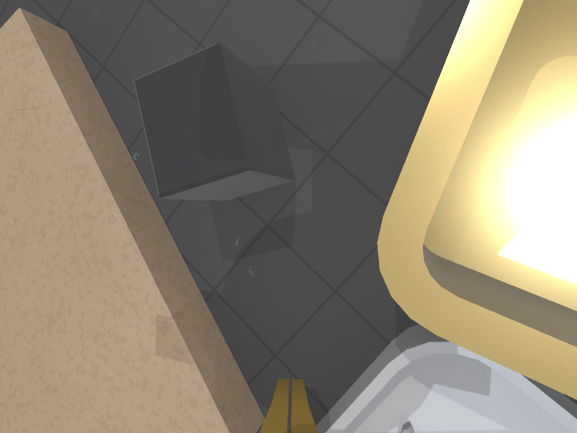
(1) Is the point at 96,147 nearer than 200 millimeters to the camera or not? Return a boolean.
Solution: True
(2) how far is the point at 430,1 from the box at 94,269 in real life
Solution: 147 millimeters.
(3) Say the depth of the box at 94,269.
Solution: 138 millimeters.
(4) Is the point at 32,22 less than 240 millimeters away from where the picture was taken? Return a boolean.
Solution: True
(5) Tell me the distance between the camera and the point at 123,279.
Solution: 134 millimeters.
